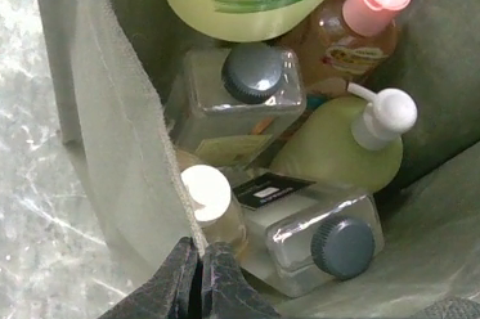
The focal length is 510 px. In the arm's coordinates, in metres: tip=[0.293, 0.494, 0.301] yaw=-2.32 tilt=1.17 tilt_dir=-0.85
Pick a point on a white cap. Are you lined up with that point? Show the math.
White cap: pixel (207, 185)
Spot straight below the gripper: (139, 299)
Error right in the picture: about 0.019 m
Error up in the picture: about 0.047 m
Picture right, in the arm's axes = (cos(yaw), sin(yaw)) = (cos(-2.32), sin(-2.32)) = (-0.681, -0.732)
Picture up, in the arm's axes = (-sin(yaw), cos(yaw)) = (0.732, -0.681)
Move = error right * picture right + error up * picture up = 0.019 * (-0.681, -0.732) + 0.047 * (0.732, -0.681) = (0.021, -0.046) m
Goal = tip + move = (0.293, 0.494) + (0.021, -0.046) = (0.314, 0.448) m
Length of the move = sqrt(0.021^2 + (-0.046)^2) = 0.051 m
Lined up (within 0.02 m)? 0.051 >= 0.02, so no
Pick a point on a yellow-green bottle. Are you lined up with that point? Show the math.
Yellow-green bottle: pixel (350, 145)
Spot straight below the gripper: (139, 299)
Error right in the picture: about 0.130 m
Error up in the picture: about 0.099 m
Picture right, in the arm's axes = (cos(yaw), sin(yaw)) = (cos(-2.32), sin(-2.32)) = (-0.681, -0.732)
Picture up, in the arm's axes = (-sin(yaw), cos(yaw)) = (0.732, -0.681)
Move = error right * picture right + error up * picture up = 0.130 * (-0.681, -0.732) + 0.099 * (0.732, -0.681) = (-0.016, -0.163) m
Goal = tip + move = (0.293, 0.494) + (-0.016, -0.163) = (0.277, 0.331) m
Length of the move = sqrt((-0.016)^2 + (-0.163)^2) = 0.164 m
Lined up (within 0.02 m)? 0.164 >= 0.02, so no
